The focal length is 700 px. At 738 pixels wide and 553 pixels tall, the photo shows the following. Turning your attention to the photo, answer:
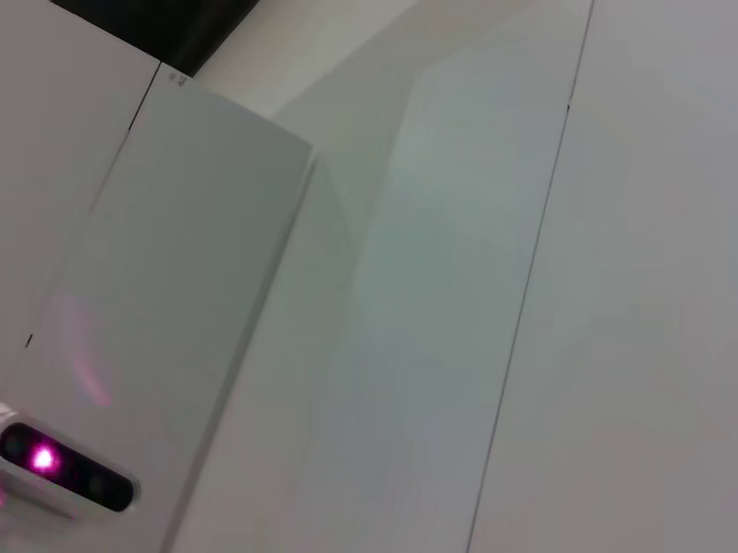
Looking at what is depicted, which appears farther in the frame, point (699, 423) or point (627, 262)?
point (627, 262)

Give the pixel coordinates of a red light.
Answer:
[45, 457]

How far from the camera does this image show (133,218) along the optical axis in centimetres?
122.2

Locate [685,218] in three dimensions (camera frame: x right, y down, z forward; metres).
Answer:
(0.255, -0.051, 0.582)

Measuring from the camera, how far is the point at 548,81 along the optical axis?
2.634 feet

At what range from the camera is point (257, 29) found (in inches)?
82.01

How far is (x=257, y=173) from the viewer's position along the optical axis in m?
1.333

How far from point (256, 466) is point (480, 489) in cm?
49.4

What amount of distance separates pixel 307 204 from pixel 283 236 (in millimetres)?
99

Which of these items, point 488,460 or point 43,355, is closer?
point 488,460

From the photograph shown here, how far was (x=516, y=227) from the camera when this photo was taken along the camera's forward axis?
0.755 metres

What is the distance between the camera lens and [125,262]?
1.208 meters

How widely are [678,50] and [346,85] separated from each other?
0.768m

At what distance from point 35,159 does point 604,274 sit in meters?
0.954

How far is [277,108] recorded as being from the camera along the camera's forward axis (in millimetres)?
1634

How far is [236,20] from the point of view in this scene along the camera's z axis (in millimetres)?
2343

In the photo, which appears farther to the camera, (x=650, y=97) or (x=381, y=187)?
(x=381, y=187)

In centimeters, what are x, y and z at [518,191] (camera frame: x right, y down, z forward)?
(15.6, -9.7, 77.2)
